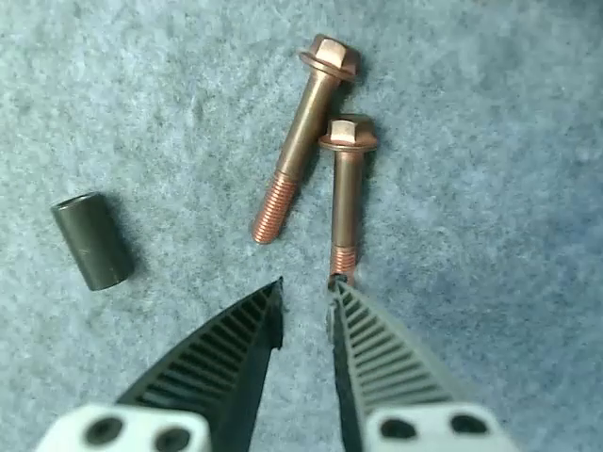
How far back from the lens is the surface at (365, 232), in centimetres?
15.9 centimetres
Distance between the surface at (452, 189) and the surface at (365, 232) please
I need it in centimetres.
3.4 centimetres
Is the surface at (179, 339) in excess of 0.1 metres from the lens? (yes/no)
yes
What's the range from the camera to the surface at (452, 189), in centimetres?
15.1 centimetres
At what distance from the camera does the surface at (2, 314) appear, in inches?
7.5 inches
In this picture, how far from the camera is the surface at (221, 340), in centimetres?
10.3 centimetres
